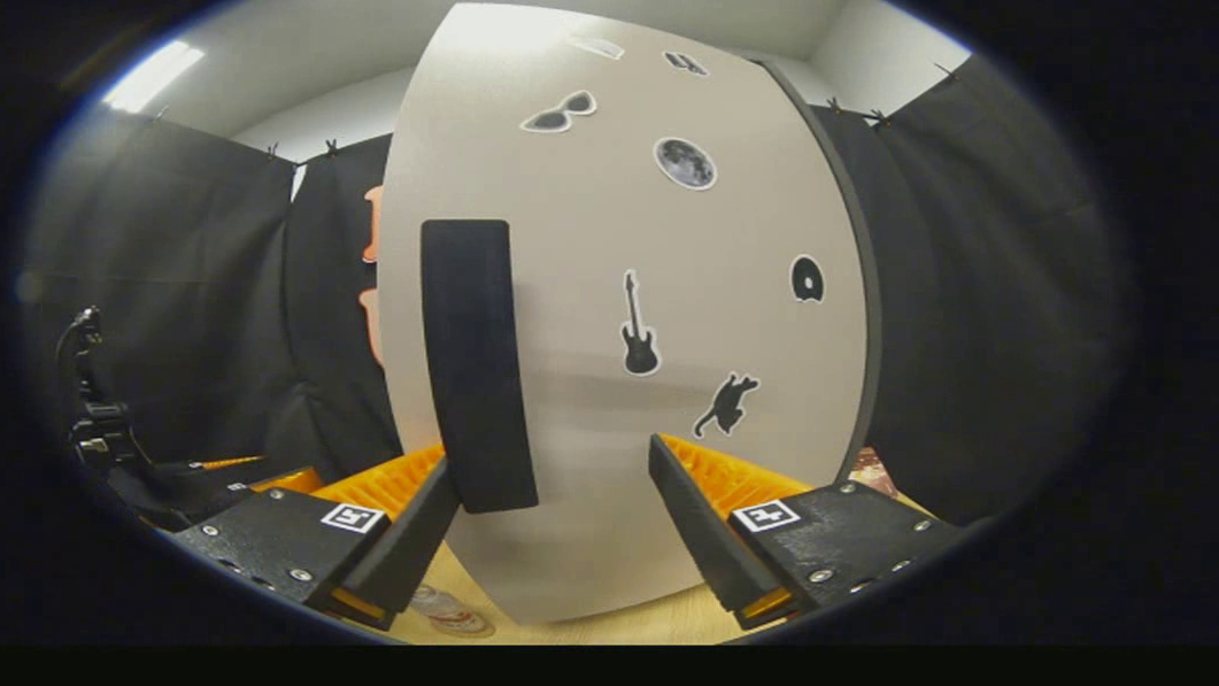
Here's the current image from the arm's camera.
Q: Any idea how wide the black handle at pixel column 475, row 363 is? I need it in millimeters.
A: 33 millimeters.
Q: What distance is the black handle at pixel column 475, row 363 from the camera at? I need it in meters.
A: 0.119 meters.
